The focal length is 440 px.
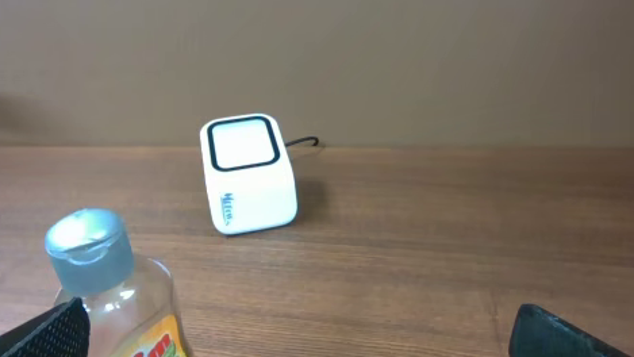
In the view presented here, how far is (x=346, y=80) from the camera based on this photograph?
59.1 cm

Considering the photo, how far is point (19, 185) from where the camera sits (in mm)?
586

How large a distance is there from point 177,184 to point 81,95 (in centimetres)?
25.8

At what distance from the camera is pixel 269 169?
448mm

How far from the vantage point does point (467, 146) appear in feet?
1.99

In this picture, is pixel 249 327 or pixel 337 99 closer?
pixel 249 327

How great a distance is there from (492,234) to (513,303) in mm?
92

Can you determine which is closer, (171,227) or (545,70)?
(171,227)

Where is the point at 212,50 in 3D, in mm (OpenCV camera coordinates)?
(-145, -178, 599)

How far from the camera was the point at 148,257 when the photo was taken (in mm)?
429

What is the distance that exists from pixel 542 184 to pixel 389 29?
0.26 meters

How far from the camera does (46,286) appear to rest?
398mm

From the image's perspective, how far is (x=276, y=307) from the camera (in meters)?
0.36

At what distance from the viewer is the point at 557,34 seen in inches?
20.60

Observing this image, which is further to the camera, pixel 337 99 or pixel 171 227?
pixel 337 99

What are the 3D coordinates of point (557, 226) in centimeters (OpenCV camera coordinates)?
(23.3, 4.6, 43.4)

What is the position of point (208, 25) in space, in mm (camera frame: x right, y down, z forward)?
(-147, -208, 583)

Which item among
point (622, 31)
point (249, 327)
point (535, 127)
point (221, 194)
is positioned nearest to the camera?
point (249, 327)

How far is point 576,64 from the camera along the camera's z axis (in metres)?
0.54

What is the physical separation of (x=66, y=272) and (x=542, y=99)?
1.863 ft

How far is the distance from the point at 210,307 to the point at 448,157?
0.37 metres

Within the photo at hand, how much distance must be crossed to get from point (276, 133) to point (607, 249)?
33.7 centimetres

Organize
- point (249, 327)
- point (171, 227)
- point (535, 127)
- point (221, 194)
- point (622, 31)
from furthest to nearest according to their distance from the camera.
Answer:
point (535, 127), point (622, 31), point (171, 227), point (221, 194), point (249, 327)
